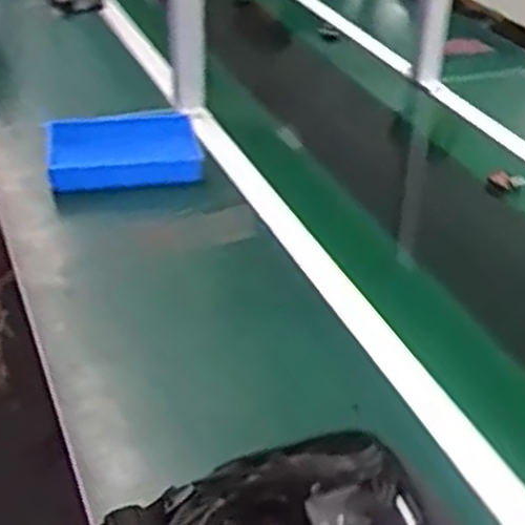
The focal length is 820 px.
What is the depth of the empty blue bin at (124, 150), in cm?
113.3
